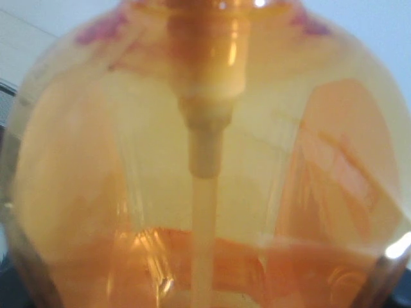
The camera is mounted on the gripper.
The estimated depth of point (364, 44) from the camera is 13.2 in.
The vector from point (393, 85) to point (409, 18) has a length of 2.9 in.
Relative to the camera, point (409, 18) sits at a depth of 12.2 in.
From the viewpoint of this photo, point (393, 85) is 14.0 in away.
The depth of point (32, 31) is 15.3 in.
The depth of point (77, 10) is 15.2 in.
